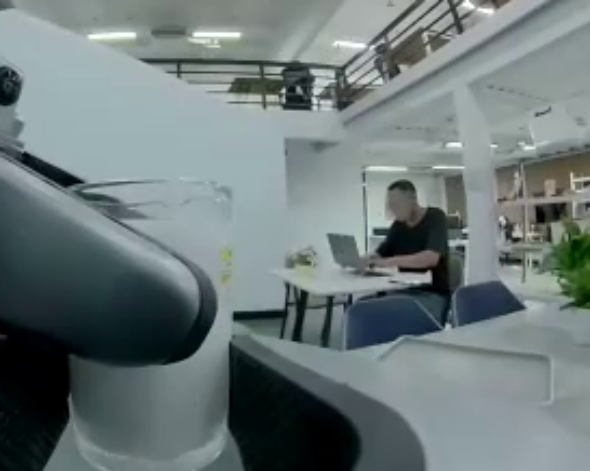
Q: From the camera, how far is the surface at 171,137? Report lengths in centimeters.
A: Roughly 301.8 cm from the viewpoint.
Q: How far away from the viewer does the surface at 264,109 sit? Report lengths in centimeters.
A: 512.6 cm.
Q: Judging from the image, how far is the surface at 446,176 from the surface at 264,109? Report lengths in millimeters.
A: Approximately 5340 mm.
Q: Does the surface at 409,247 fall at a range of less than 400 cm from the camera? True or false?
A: True
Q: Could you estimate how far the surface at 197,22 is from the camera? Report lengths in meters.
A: 6.472 m.
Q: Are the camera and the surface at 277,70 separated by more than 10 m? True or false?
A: False
